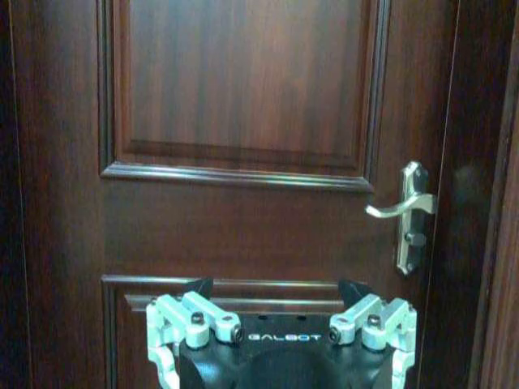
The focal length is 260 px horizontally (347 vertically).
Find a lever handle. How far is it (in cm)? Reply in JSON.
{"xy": [426, 202], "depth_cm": 40.1}
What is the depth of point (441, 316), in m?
0.422
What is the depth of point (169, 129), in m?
0.379
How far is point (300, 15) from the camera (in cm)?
37.7
